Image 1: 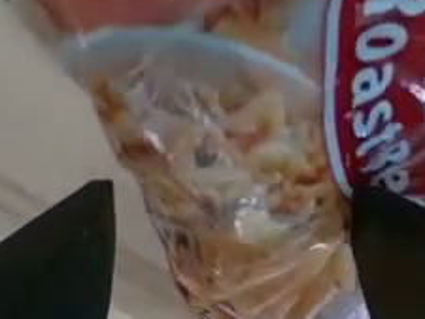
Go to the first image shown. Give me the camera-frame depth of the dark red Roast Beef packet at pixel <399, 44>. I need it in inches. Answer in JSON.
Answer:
{"answer_in": 3.4}
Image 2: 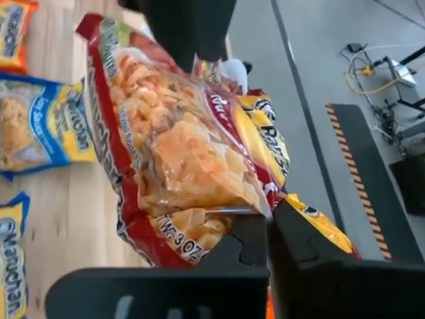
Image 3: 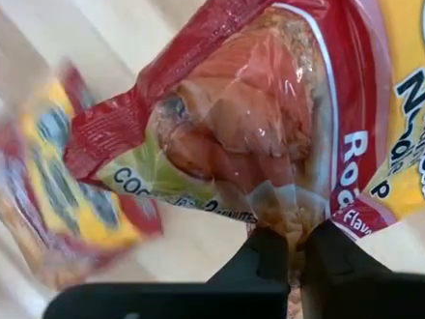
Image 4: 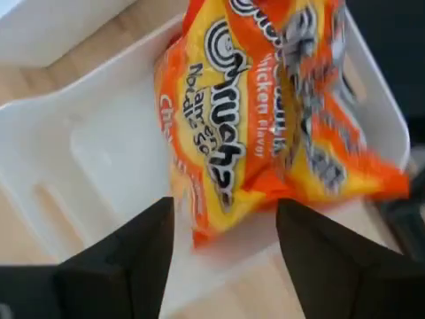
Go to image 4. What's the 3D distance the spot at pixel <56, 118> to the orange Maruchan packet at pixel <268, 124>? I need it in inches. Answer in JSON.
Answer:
{"answer_in": 7.1}
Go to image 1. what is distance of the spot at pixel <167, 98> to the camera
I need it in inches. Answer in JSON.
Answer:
{"answer_in": 3.4}
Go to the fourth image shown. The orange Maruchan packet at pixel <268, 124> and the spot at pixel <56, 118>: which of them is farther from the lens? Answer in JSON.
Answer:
{"answer": "spot at pixel <56, 118>"}
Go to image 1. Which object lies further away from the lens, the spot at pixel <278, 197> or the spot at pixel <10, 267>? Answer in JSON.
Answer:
{"answer": "spot at pixel <278, 197>"}
